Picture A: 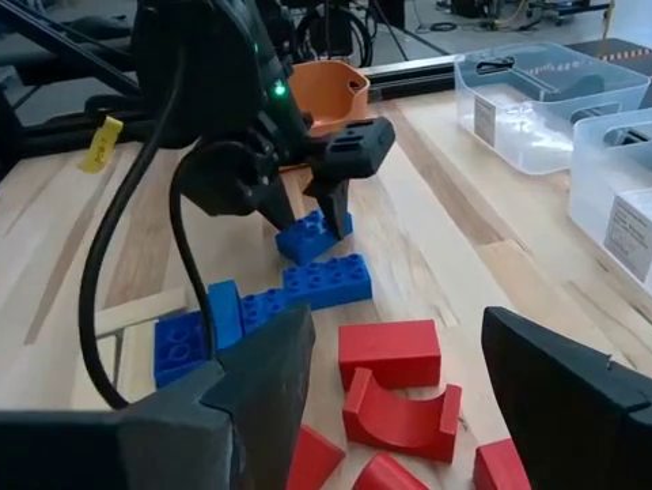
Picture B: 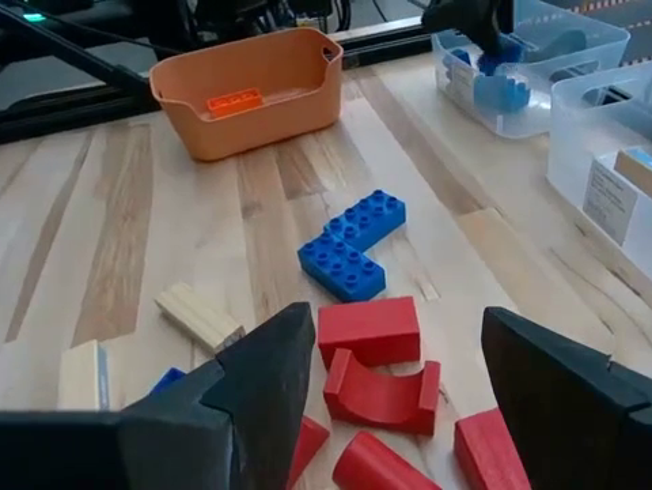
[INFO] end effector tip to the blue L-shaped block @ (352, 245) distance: 23.8 cm
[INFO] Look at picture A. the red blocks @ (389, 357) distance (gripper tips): 15.5 cm
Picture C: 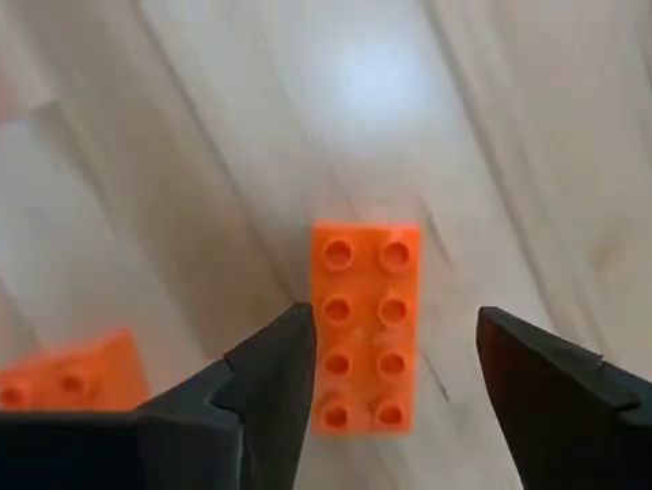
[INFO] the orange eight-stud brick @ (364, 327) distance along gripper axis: 1.4 cm
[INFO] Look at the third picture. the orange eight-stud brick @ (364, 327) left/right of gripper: Left
